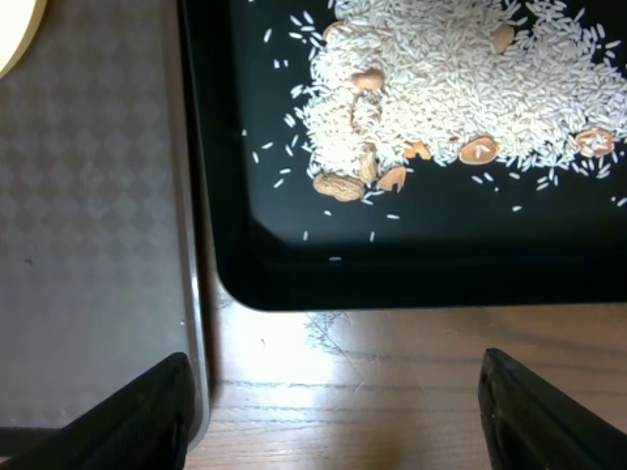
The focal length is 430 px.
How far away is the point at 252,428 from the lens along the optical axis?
286 mm

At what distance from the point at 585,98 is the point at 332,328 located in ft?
0.610

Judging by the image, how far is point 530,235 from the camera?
23.2 centimetres

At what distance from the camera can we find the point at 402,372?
10.46 inches

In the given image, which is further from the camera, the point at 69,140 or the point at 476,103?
the point at 69,140

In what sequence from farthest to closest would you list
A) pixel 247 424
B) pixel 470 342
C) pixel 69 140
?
pixel 247 424, pixel 470 342, pixel 69 140

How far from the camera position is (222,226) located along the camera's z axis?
215mm

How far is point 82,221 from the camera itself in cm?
24.9

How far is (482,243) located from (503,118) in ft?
0.225

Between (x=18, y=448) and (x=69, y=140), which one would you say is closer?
(x=69, y=140)

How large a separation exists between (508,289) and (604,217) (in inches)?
2.74

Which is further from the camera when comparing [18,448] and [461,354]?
[18,448]

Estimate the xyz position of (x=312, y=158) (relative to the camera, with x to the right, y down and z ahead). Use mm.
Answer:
(0, -41, 228)

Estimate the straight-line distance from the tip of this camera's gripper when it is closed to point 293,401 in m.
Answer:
0.198

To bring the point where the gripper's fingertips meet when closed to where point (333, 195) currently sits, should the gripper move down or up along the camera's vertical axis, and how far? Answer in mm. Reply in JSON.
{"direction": "up", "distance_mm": 56}

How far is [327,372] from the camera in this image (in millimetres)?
270

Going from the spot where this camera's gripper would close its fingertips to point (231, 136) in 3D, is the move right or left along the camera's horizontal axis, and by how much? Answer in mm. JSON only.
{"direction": "left", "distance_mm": 46}

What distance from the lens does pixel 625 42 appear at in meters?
0.200

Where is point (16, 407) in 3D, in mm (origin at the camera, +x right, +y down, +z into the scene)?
(-199, 116, 290)

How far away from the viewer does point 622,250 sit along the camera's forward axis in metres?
0.230

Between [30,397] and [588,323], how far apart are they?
0.359m

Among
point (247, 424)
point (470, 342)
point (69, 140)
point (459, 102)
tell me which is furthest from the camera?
point (247, 424)

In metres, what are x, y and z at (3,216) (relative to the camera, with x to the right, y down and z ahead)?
(-0.181, -0.011, 0.251)

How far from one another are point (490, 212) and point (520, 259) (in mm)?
34

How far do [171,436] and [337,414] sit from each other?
21.1 cm

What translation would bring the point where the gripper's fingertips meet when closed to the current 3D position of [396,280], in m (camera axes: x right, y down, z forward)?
(0.043, -0.010, 0.136)

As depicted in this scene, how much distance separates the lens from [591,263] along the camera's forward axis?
231 millimetres
